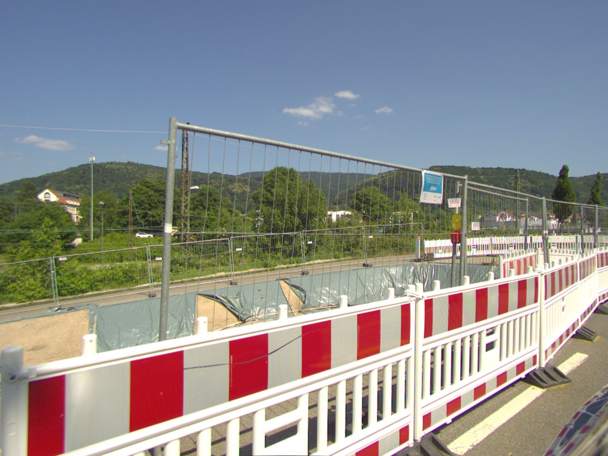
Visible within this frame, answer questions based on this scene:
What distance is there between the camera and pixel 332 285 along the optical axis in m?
16.7

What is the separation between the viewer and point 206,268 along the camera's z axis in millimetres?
21744

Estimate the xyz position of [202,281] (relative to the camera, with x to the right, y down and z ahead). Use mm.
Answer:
(-5046, 2564, 18506)

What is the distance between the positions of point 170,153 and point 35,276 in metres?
20.6

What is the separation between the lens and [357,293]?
662 inches

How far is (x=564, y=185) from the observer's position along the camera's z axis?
30174 mm

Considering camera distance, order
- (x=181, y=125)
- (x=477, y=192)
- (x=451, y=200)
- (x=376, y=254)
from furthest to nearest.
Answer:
(x=376, y=254), (x=477, y=192), (x=451, y=200), (x=181, y=125)

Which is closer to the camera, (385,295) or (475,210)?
(475,210)

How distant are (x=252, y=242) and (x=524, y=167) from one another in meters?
45.6

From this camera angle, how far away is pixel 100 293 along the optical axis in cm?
1747

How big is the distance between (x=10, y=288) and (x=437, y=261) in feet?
71.6

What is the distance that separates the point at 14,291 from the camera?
1791 cm

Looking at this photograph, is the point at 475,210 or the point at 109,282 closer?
the point at 475,210

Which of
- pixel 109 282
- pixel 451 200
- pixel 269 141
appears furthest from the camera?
pixel 109 282

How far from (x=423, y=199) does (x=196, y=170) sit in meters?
2.36

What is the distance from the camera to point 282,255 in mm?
23446

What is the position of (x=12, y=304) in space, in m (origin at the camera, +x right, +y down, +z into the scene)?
(-13.48, 3.40, 16.91)

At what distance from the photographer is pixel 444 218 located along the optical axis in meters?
31.2

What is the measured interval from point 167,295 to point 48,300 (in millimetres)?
6307

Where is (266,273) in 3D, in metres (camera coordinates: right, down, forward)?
(-1.98, 2.28, 19.87)

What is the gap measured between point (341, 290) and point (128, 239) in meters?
71.6

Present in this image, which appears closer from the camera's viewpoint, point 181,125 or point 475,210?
point 181,125

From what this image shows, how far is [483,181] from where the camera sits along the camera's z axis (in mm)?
4652
